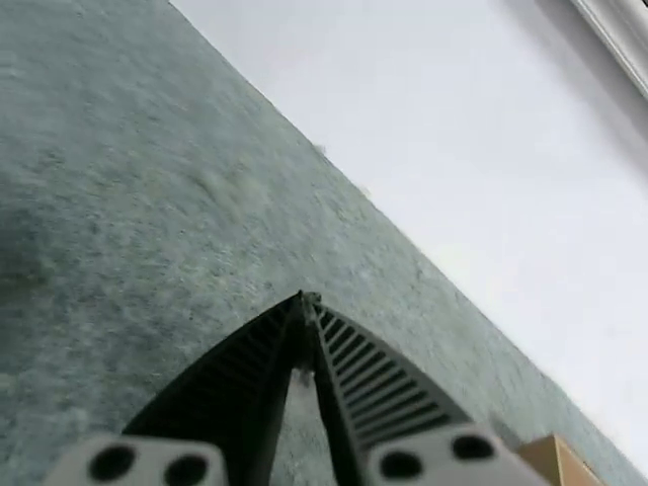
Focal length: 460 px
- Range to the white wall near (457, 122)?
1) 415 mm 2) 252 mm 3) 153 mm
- 1
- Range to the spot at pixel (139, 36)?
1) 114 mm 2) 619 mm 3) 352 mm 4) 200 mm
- 3
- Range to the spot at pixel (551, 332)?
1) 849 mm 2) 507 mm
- 2
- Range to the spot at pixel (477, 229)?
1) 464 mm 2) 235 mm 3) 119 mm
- 1
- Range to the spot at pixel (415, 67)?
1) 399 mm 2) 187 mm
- 1
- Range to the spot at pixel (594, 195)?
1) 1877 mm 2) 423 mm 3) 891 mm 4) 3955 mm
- 2
